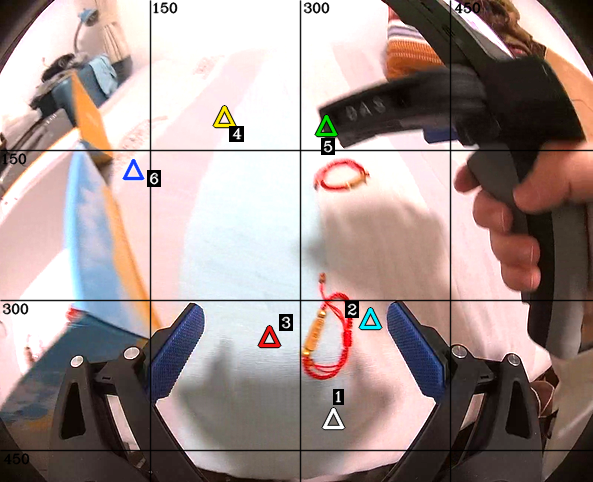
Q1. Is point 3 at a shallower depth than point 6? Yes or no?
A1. Yes.

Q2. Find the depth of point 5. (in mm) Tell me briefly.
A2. Along the camera's viewing axis, point 5 is 111 mm out.

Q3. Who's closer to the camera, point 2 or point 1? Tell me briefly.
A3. Between point 1 and point 2, the nearer to the camera turns out to be point 1.

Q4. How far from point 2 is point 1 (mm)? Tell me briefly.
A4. Taking depth into account, point 1 and point 2 are 97 mm apart.

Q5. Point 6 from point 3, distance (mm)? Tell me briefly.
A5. The vector from point 6 to point 3 has a length of 351 mm.

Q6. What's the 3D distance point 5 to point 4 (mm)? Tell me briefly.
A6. A string stretched from point 5 to point 4 would measure 390 mm.

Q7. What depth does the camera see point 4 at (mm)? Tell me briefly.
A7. The distance between the lens and point 4 is 402 mm.

